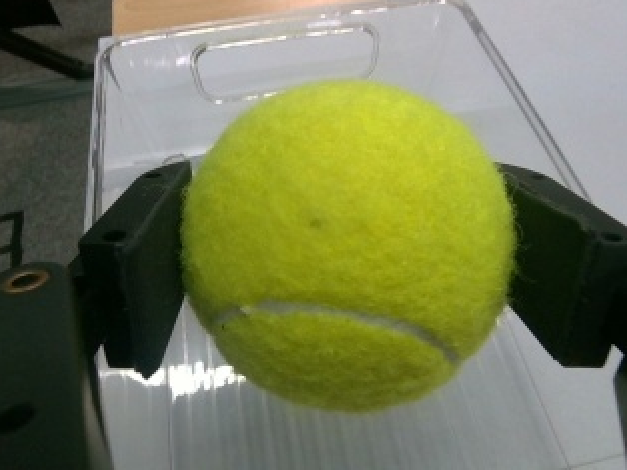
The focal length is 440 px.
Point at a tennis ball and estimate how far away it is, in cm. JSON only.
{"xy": [347, 241], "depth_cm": 5.8}
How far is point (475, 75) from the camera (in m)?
0.24
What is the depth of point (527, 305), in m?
0.09
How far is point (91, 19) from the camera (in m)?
1.34
